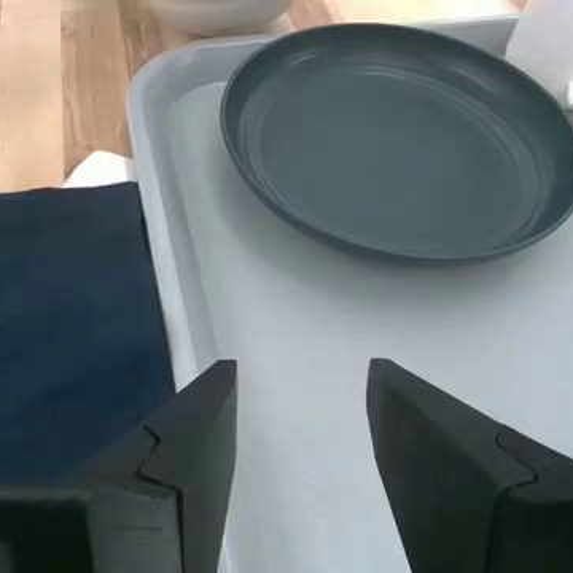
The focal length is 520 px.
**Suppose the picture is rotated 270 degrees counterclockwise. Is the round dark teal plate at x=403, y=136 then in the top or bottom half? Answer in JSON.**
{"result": "bottom"}

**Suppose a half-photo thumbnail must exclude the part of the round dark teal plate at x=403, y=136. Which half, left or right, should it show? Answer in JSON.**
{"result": "left"}

